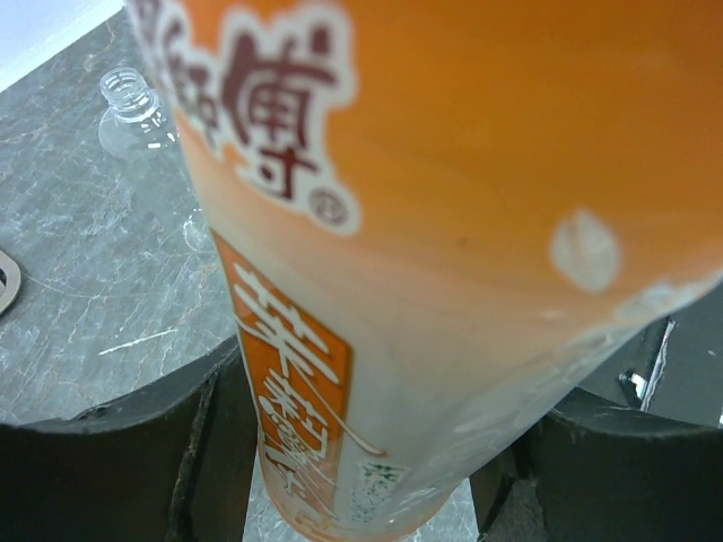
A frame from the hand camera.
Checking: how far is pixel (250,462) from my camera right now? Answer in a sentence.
From where the picture was taken, pixel (250,462) is about 0.122 metres away.
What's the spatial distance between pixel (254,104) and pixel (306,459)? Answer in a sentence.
The real-world distance between pixel (254,104) and pixel (306,459) is approximately 0.072 metres.
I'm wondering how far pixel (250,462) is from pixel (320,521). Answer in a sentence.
From pixel (320,521) to pixel (250,462) it is 0.025 metres.
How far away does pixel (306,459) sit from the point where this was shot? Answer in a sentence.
The camera's distance to pixel (306,459) comes out to 0.092 metres.
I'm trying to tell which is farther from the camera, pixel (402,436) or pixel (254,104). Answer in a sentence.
Between pixel (402,436) and pixel (254,104), the one lying at greater depth is pixel (402,436).
